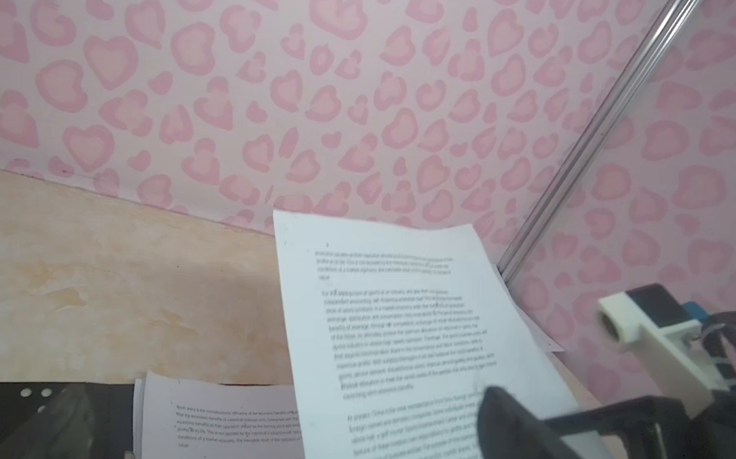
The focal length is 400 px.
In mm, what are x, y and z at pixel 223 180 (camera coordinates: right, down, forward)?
(-249, -78, 654)

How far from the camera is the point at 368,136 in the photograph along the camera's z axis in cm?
73.6

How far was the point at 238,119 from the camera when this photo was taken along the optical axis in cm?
61.6

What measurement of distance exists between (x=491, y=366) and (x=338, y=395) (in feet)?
0.46

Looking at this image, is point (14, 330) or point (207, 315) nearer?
point (14, 330)

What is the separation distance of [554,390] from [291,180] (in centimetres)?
48.3

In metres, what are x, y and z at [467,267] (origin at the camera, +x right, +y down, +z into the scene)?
(0.083, 0.030, 0.394)

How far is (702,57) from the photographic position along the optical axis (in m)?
0.83

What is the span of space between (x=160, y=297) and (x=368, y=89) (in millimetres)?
460

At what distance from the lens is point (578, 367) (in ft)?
2.98

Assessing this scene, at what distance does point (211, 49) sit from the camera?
548 millimetres

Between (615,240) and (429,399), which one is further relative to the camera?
(615,240)

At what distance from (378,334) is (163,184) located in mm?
483

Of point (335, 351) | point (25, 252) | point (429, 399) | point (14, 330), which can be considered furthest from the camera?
point (25, 252)

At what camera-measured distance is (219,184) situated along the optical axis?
653 millimetres

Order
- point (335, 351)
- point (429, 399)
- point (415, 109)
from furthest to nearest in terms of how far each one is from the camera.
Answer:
point (415, 109)
point (429, 399)
point (335, 351)

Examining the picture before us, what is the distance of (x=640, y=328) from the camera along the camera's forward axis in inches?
13.19

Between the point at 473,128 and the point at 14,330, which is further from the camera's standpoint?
the point at 473,128

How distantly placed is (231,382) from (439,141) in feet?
1.87

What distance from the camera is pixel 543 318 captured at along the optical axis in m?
0.98

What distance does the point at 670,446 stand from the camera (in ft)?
0.95

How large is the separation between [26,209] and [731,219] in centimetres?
104.6

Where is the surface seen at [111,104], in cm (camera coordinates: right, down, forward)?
(-38.1, -17.3, 51.9)
